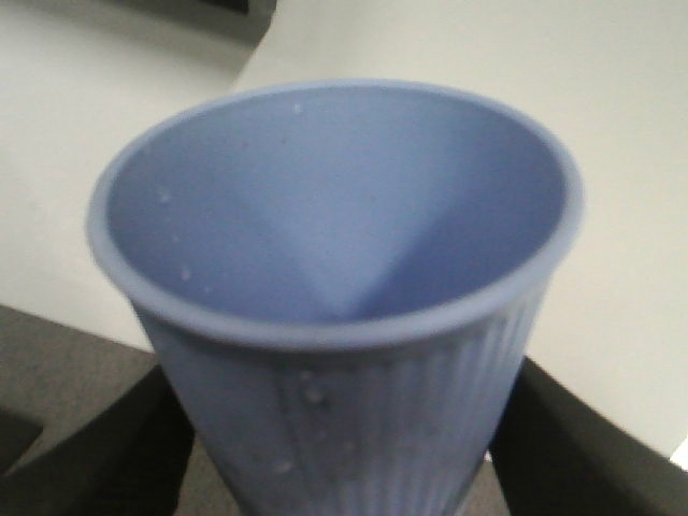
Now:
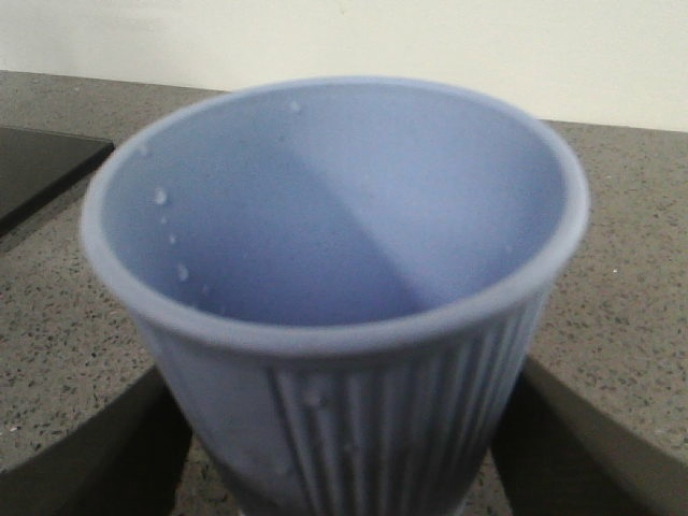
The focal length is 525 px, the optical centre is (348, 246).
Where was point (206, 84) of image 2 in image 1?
[136, 340]
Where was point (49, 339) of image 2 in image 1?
out of view
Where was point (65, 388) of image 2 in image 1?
out of view
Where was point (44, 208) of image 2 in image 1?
out of view
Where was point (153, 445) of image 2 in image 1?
on the gripper
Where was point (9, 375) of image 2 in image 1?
out of view
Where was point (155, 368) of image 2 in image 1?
on the gripper
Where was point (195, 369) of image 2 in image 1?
on the gripper
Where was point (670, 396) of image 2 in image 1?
out of view
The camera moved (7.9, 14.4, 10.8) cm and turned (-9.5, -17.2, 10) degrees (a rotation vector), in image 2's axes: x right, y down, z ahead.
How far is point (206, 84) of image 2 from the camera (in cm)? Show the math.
Match in image 1: (136, 340)
Lens distortion: small
Without the rotation = (136, 340) rotated by (9.5, 17.2, -10) degrees = (316, 268)
Shift in y = 268 - 84 = 184 px
Pixels from centre = 268 - 246 = 22 px
Depth = (focal length * move down - pixels from centre * move ahead) / shift = (525 * 14.4 - 22 * 10.8) / 184 = (7560 - 237.6) / 184 = 7322.4 / 184 = 39.8 cm
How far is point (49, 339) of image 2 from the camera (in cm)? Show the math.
Match in image 1: out of view, so can't triangulate
Estimated depth ≈ 20.9 cm
